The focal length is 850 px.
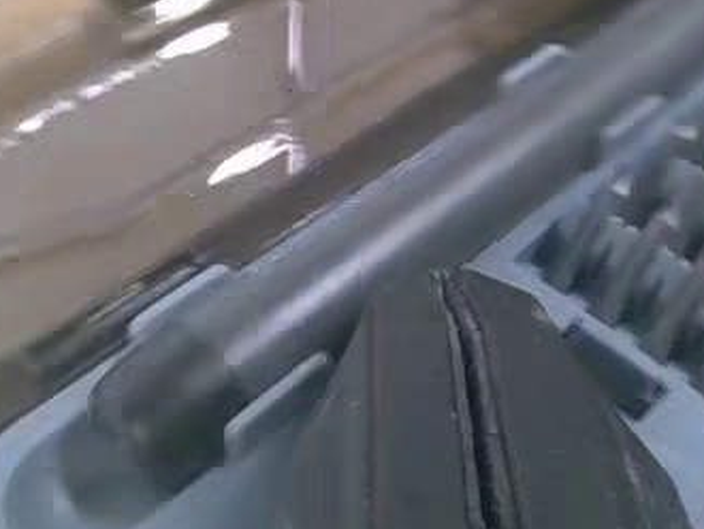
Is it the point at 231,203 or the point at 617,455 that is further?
the point at 231,203

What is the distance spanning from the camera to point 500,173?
5.51 inches

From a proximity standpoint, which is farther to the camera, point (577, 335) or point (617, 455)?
point (577, 335)

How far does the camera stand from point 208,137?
5.80 inches

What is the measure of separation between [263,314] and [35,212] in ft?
0.158

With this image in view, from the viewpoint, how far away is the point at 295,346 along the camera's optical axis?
115 mm

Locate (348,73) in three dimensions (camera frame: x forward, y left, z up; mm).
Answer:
(156, 1, 36)

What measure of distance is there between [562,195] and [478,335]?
67mm

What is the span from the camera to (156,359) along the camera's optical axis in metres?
0.115

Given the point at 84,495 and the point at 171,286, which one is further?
the point at 171,286

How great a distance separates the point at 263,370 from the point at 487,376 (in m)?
0.044

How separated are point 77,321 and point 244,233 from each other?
0.031 meters

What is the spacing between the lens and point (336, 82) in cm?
15.5

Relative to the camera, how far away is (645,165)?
147 millimetres

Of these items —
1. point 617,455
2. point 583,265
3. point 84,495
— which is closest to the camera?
point 617,455

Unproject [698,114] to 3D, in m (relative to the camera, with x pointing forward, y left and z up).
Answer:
(0.157, -0.065, 0.029)

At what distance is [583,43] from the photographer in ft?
0.561

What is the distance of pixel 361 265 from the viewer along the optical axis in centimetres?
12.3

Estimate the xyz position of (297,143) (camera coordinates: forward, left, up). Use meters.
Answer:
(0.144, 0.009, 0.021)

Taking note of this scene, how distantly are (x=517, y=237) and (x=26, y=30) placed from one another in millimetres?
108

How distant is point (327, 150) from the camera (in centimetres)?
15.0

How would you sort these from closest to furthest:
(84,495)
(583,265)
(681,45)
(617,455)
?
(617,455)
(84,495)
(583,265)
(681,45)

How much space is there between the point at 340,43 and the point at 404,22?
1.4cm
